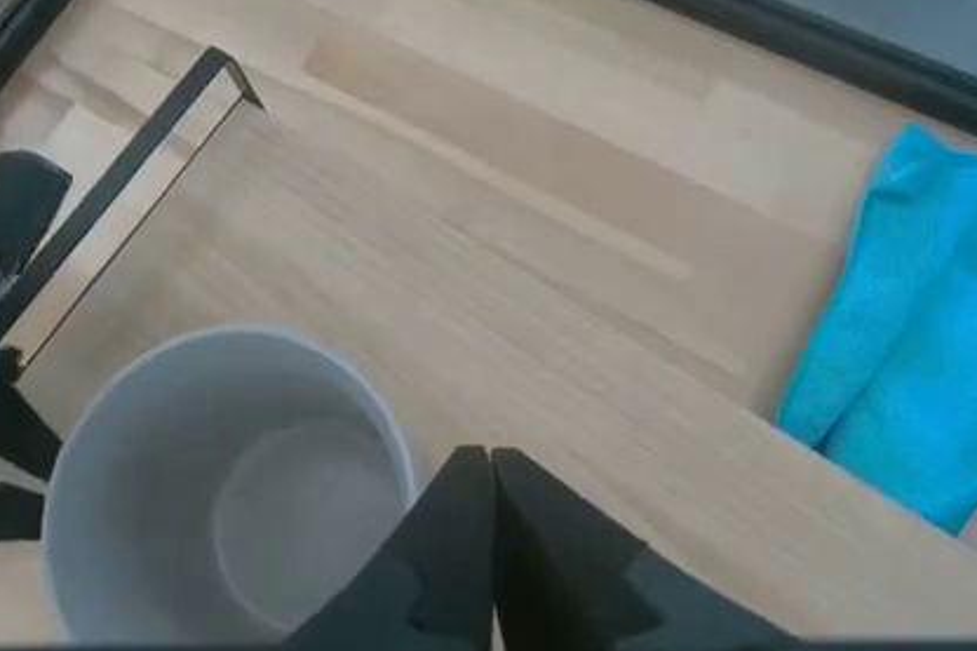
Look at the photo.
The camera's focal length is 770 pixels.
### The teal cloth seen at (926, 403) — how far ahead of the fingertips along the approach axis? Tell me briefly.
Approximately 9.7 in.

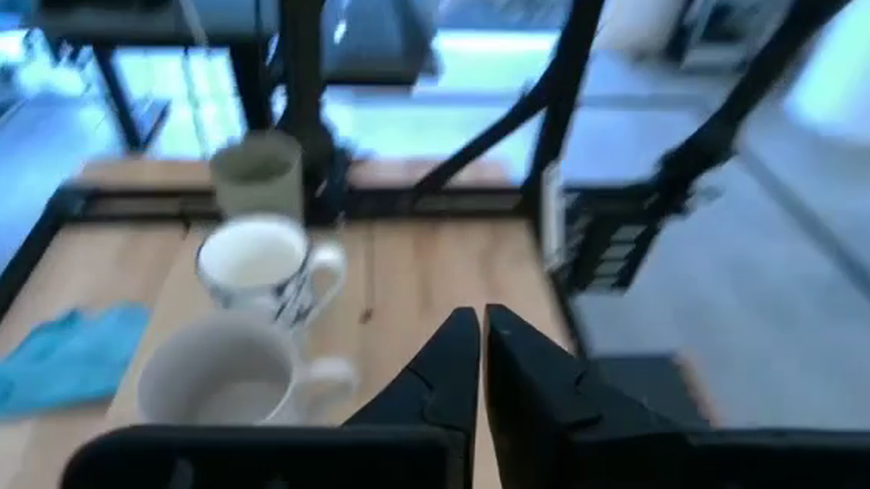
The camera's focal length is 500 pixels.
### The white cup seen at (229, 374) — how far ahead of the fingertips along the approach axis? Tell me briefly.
Approximately 9.1 in.

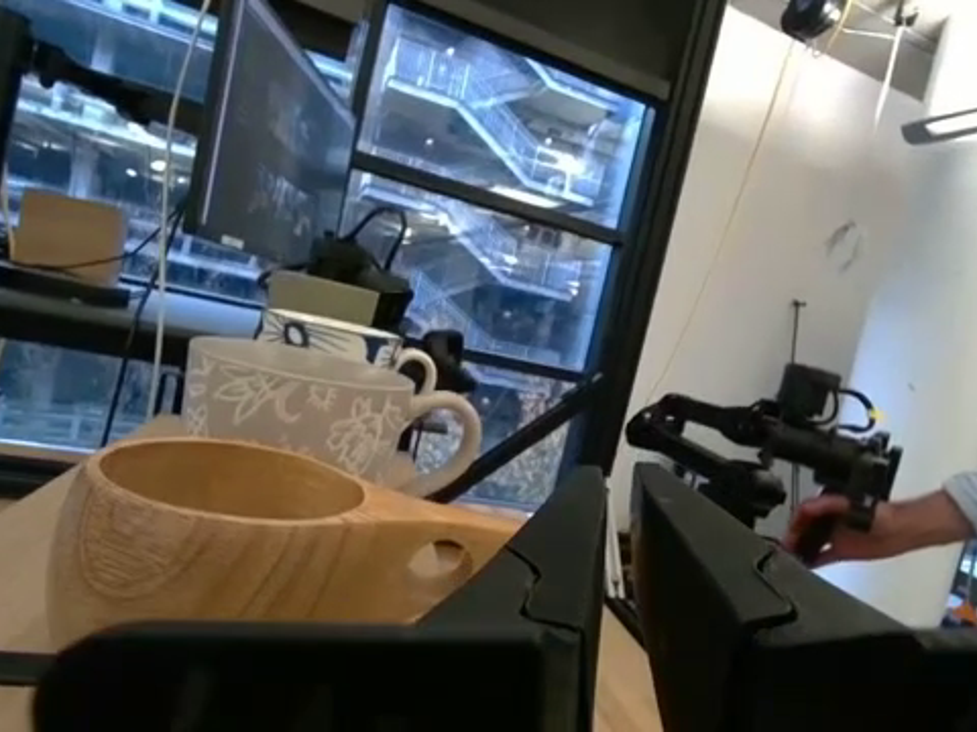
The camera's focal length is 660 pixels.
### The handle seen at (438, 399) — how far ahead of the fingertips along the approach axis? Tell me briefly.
Approximately 8.5 in.

